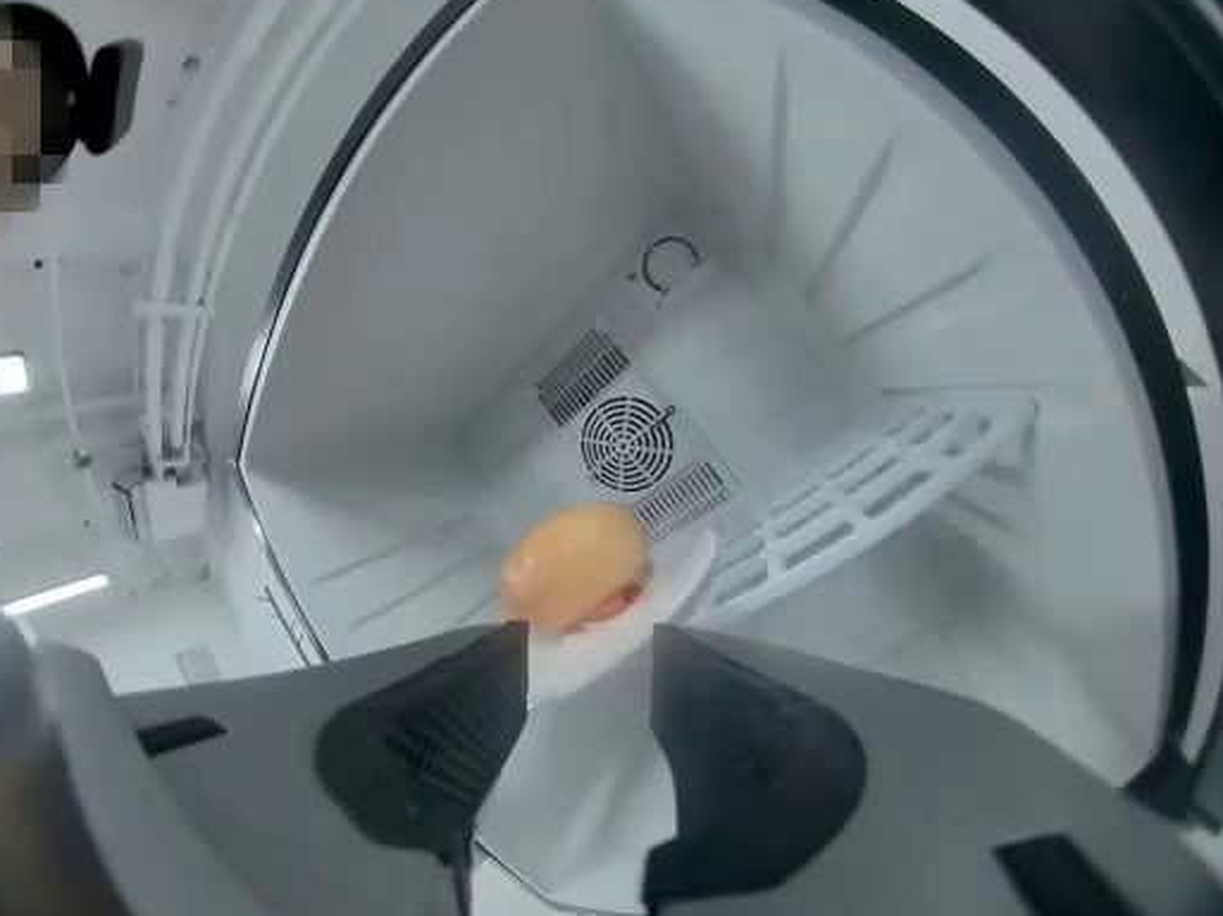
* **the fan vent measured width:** 8.2 cm
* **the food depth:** 16.2 cm
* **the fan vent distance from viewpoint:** 30.7 cm
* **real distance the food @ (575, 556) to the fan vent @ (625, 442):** 16.0 cm
